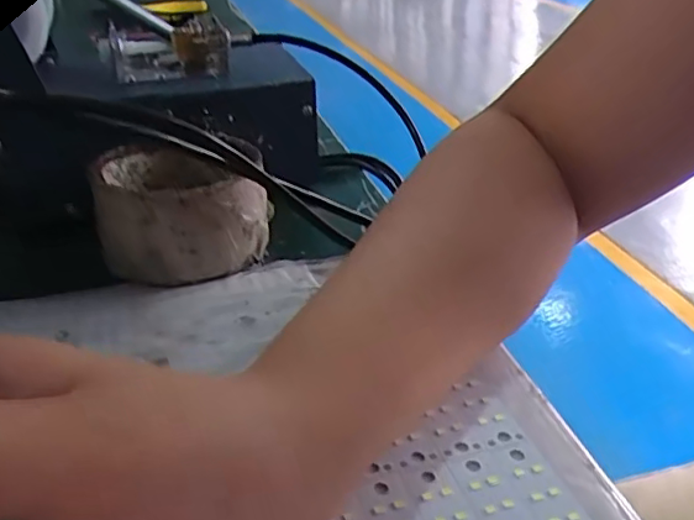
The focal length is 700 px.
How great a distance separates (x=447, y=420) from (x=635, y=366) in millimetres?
1248

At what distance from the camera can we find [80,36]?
2.531ft

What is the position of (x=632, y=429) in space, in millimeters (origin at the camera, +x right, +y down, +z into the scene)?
(536, 318, 1316)

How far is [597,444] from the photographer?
1.308 meters

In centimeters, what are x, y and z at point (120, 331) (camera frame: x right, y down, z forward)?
(-9.7, 3.1, 29.7)

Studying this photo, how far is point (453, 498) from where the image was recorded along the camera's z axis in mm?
219

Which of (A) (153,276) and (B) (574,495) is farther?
(A) (153,276)

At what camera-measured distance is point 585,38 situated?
0.318 m

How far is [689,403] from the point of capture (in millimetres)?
1329

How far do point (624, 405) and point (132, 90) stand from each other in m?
1.210

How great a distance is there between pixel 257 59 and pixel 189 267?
0.550 ft

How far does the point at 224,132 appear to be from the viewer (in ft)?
1.261

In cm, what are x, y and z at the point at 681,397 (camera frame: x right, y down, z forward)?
(63.6, 26.1, 133.5)

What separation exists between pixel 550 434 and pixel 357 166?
0.253 meters

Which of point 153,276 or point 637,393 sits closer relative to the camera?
point 153,276

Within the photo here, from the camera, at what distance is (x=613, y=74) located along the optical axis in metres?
0.304

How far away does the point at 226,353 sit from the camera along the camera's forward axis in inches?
11.19

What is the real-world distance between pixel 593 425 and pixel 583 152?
113.8cm

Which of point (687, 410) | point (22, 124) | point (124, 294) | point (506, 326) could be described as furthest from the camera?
point (687, 410)

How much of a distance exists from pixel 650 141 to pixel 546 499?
165mm

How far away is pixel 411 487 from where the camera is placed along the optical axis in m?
0.223

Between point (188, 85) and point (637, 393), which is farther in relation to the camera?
point (637, 393)

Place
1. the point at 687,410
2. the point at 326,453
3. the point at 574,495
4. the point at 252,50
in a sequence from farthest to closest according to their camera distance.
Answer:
the point at 687,410, the point at 252,50, the point at 574,495, the point at 326,453
